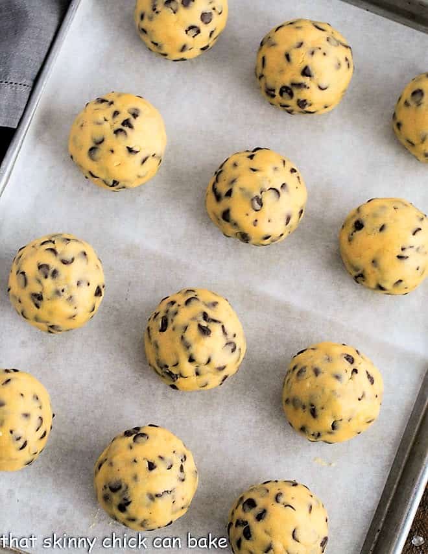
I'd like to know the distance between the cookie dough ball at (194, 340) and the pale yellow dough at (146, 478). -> 6.6 cm.
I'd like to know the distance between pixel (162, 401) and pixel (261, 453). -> 5.4 cm.
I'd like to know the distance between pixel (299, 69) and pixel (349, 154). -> 5.5 cm.
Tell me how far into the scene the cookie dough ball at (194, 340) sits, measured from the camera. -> 52.1 cm.
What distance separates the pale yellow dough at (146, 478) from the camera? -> 51.1 cm.
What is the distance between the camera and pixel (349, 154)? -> 56.7 cm.
